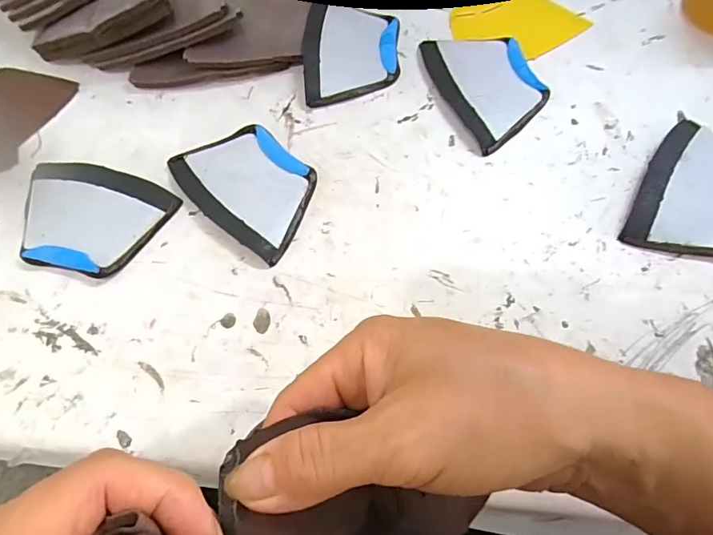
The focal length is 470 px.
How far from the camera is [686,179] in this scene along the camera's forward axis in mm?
302

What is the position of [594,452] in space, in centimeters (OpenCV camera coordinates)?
(7.1, 5.5, 14.0)

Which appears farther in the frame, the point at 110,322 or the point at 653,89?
the point at 653,89

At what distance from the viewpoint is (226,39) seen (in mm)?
356

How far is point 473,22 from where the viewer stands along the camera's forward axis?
0.372 m

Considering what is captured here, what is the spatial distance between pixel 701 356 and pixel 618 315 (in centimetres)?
4.8

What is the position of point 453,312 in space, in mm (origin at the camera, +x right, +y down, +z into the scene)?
(59, 27, 286)

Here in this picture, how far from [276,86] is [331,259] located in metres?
0.149

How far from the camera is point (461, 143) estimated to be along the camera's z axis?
33.2 centimetres

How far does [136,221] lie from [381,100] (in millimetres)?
192

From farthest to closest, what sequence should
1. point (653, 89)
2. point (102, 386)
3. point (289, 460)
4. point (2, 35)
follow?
1. point (2, 35)
2. point (653, 89)
3. point (102, 386)
4. point (289, 460)

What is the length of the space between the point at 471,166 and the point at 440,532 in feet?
0.738

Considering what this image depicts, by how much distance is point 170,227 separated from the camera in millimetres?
315

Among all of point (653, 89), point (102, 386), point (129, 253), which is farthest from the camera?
point (653, 89)

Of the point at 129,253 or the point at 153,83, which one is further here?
the point at 153,83

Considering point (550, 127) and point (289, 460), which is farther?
point (550, 127)

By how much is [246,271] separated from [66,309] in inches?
4.50

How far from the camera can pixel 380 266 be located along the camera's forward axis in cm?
29.9

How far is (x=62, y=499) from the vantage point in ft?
0.420

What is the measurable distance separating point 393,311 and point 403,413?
14.8 cm

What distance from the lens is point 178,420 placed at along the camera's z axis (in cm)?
26.9

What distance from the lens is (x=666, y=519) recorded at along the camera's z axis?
0.497ft

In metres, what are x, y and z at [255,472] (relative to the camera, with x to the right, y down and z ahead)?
(-0.032, 0.065, 0.149)
